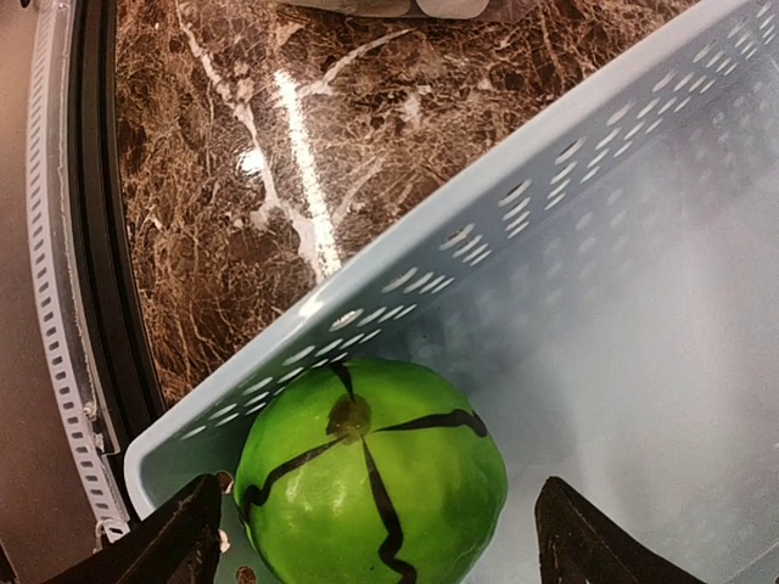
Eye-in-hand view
Please provide the x, y, z coordinates, in cm, of the green round plastic toy in a frame centered at the closed fingertips of the gripper and aligned with the camera (x right, y down, z forward). Answer: (-0.2, -1.2, -1.0)
